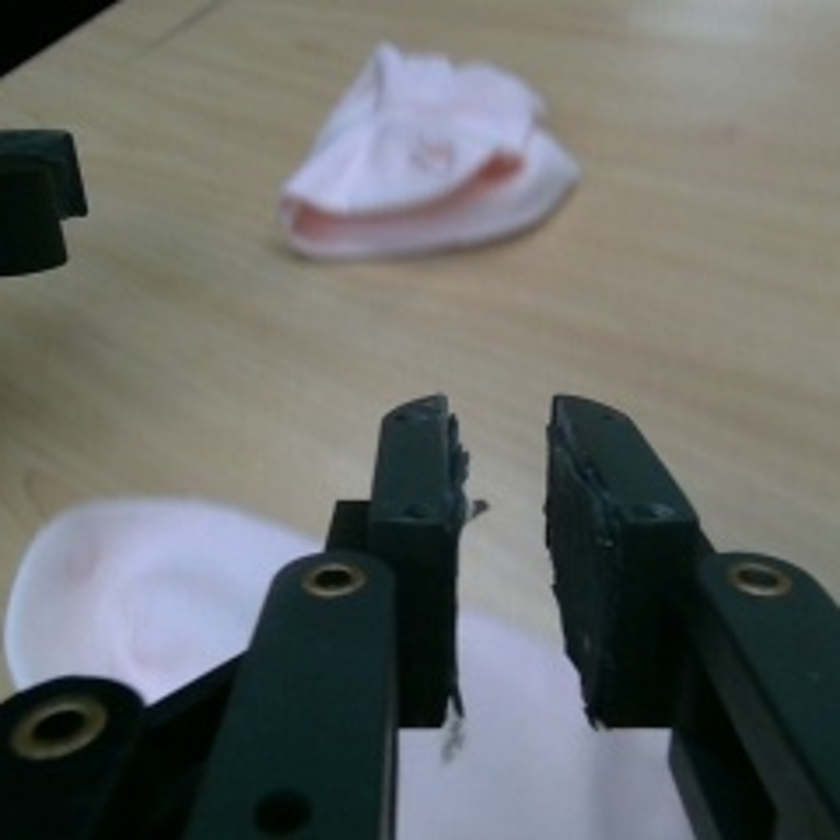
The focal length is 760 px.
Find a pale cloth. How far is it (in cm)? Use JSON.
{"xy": [439, 169], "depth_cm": 23.3}
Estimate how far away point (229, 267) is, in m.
0.267
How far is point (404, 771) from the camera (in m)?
0.153
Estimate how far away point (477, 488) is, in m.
0.191
